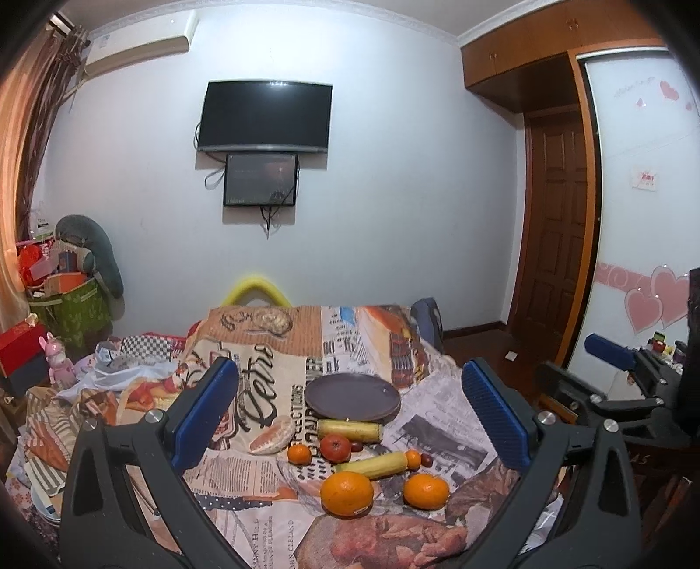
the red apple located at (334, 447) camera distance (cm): 35
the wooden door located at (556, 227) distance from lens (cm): 164
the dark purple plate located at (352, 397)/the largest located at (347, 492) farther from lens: dark purple plate
